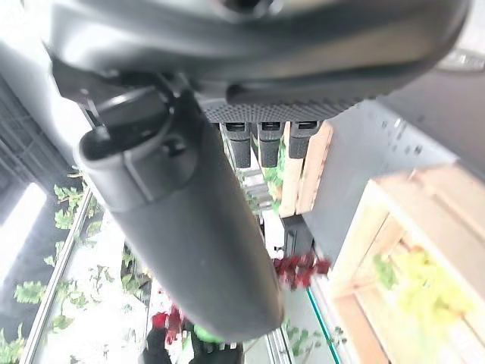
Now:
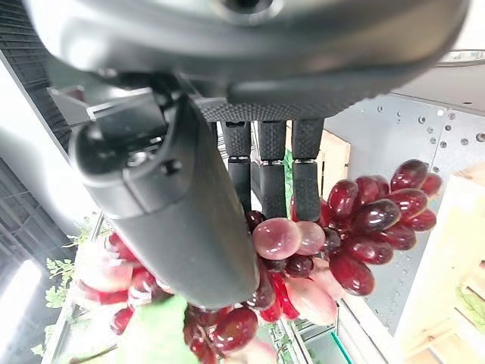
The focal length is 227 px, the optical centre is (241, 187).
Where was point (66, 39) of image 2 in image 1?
on the gripper
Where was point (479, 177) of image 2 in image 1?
[389, 185]
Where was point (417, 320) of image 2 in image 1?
[343, 272]
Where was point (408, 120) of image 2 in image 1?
[377, 122]
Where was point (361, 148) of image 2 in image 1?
[342, 134]
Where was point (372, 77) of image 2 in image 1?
on the gripper
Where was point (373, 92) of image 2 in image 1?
on the gripper
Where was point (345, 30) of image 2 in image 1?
on the gripper
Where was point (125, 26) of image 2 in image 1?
on the gripper
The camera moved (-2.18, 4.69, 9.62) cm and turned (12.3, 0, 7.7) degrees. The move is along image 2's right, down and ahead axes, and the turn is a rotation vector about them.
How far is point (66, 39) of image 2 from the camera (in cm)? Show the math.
Same point in image 1: it moves with the camera, so can't triangulate
Depth ≈ 4.2 cm
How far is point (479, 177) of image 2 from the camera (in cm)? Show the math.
Same point in image 1: (389, 185)
Lens distortion: small
Without the rotation = (389, 185) rotated by (-12.3, 0, -7.7) degrees = (392, 214)
Disparity in x = 392 − 479 = -87 px
Pixels from centre = 392 − 241 = 151 px
Depth = (focal length × move right − pixels from centre × move ahead) / disparity = (227 × (-2.18) − 151 × 9.62) / (-87) = (-494.86 − 1452.62) / (-87) = -1947.48 / (-87) = 22.4 cm
